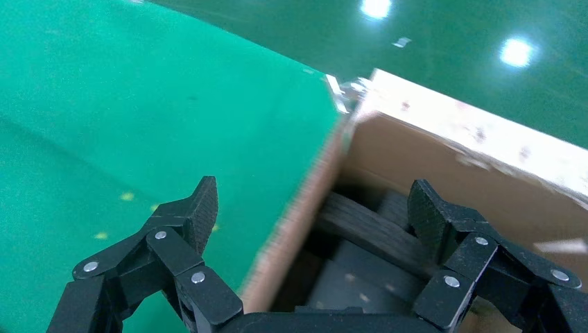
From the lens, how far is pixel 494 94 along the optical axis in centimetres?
51.1

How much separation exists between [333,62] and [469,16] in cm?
26.4

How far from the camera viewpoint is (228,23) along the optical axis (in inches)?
23.08

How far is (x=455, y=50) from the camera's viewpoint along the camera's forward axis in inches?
21.12

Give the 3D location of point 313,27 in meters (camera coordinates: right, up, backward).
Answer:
(0.032, 0.271, -0.574)

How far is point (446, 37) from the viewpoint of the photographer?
544 millimetres

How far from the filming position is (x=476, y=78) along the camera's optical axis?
1.708 feet

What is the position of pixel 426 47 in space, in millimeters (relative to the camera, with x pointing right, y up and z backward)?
(235, 221, -543)

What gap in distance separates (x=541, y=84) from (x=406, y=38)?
237 mm

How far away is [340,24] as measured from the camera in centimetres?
57.0

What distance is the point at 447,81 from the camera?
0.52m

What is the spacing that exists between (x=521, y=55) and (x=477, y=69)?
80 mm

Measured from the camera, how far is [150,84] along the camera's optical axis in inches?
22.15

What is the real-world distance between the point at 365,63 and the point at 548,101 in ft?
1.02
